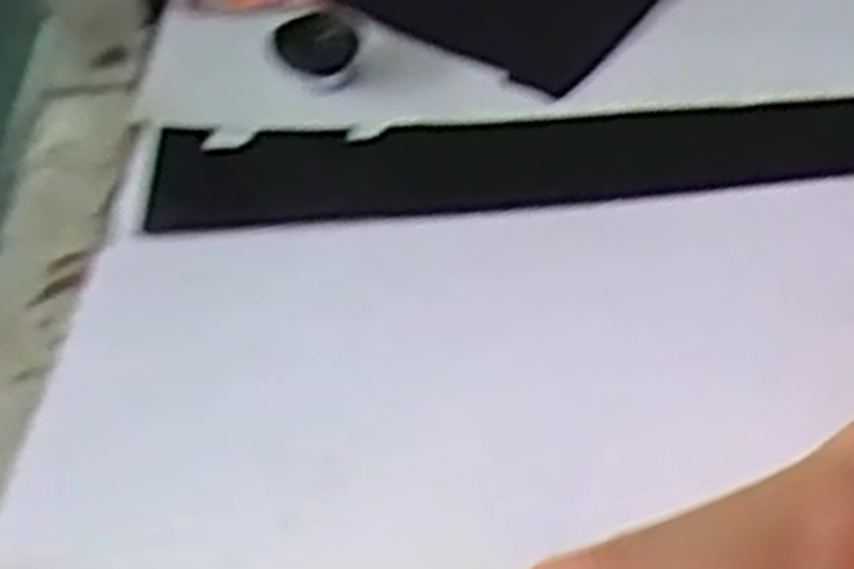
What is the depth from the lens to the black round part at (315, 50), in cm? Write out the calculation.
Opposite edges: (271, 41), (360, 41)
True span across the view ≈ 3.5 cm
Apparent span = 360 - 271 = 89 px
Focal length ≈ 1300 px
Distance from the camera = focal length × true span / apparent span = 1300 × 3.5 / 89 = 51.1 cm
